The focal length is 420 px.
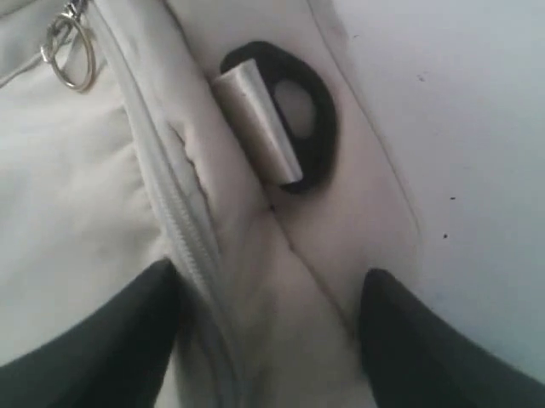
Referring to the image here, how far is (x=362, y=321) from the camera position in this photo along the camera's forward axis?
11.8 centimetres

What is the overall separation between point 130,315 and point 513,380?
0.071 m

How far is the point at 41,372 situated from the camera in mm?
65

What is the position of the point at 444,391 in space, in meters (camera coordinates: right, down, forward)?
(0.029, 0.034, 0.070)

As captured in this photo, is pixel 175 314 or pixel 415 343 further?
pixel 175 314

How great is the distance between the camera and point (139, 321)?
3.44 inches

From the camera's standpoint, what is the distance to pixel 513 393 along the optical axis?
65mm

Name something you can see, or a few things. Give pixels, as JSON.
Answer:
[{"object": "black D-ring", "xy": [299, 119]}]

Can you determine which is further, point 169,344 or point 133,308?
point 169,344

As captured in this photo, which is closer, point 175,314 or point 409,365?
point 409,365

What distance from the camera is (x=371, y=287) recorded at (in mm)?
109

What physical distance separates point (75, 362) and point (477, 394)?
0.063m

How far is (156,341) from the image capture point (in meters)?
0.100

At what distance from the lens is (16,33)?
197 millimetres

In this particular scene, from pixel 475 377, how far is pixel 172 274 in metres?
0.072

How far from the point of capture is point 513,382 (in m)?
0.069

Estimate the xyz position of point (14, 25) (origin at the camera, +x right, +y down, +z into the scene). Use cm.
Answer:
(-12.1, -7.6, 19.9)

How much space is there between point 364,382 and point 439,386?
48 millimetres
